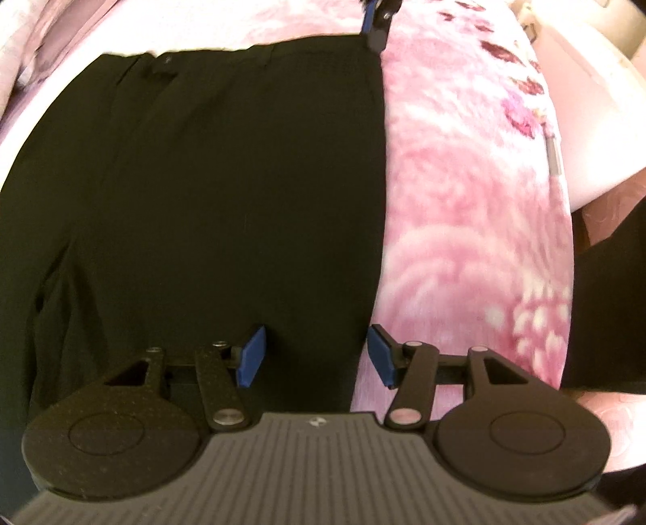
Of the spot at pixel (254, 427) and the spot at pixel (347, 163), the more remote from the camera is the spot at pixel (347, 163).
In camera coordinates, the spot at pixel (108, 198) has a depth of 194 mm.
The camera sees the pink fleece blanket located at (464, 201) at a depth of 187 mm.
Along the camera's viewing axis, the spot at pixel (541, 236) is 178 mm out.
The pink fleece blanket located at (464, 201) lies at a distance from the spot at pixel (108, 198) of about 266 mm.
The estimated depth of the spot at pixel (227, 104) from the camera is 204 mm.
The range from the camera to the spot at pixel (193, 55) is 221 mm.
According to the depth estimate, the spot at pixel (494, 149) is 195 mm from the camera.
